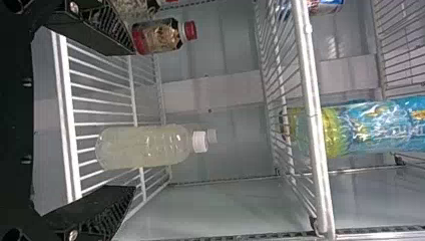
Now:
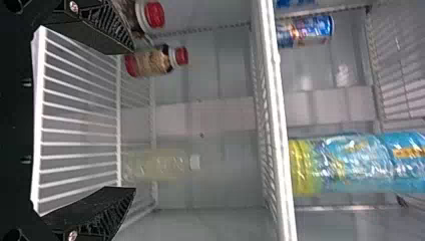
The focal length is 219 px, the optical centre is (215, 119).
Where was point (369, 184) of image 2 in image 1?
[388, 144]
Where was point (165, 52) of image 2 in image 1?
[174, 27]
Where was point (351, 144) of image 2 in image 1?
[372, 109]
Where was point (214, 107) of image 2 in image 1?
[221, 82]
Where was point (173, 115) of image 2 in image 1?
[181, 92]
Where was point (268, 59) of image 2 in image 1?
[300, 29]
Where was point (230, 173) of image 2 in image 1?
[239, 145]
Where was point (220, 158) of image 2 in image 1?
[229, 131]
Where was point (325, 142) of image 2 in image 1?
[347, 109]
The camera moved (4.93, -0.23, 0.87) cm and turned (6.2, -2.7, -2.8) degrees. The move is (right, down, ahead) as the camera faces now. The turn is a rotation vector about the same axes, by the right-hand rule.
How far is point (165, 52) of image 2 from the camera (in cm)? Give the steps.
In image 1: (174, 27)
Lens distortion: small
Corrected for the turn = (174, 27) rotated by (-6.2, 2.7, 2.8) degrees = (190, 53)
Disparity in x = 190 - 165 = 25 px
Pixels from centre = 190 - 215 = -25 px
Depth = (focal length * move right - pixels from centre * move ahead) / disparity = (219 * 4.93 - (-25) * 0.87) / 25 = (1079.67 - (-21.75)) / 25 = 1101.42 / 25 = 44.1 cm
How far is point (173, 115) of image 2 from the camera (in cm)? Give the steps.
In image 1: (181, 92)
Lens distortion: small
Corrected for the turn = (181, 92) rotated by (-6.2, 2.7, 2.8) degrees = (192, 115)
Disparity in x = 192 - 173 = 19 px
Pixels from centre = 192 - 215 = -23 px
Depth = (focal length * move right - pixels from centre * move ahead) / disparity = (219 * 4.93 - (-23) * 0.87) / 19 = (1079.67 - (-20.01)) / 19 = 1099.68 / 19 = 57.9 cm
